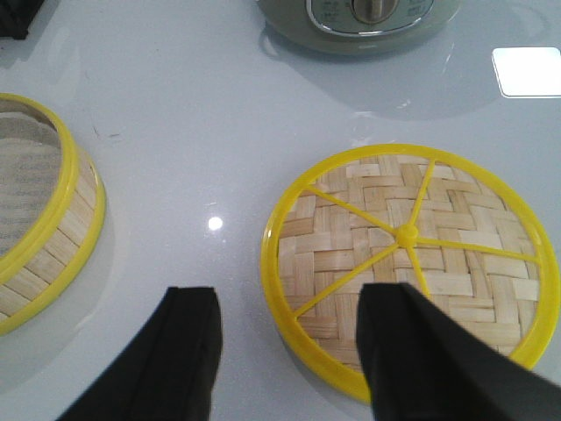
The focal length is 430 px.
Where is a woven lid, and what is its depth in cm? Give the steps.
Location: (415, 215)
Opposite edges: (265, 294), (545, 236)
Size in the image = √((545 − 265)² + (294 − 236)²) = 286 px
True size ≈ 22.1 cm
Distance = focal length × true size / size in the image = 430 × 22.1 / 286 = 33.2 cm
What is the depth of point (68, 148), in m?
0.36
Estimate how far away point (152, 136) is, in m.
0.46
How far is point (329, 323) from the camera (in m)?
0.31
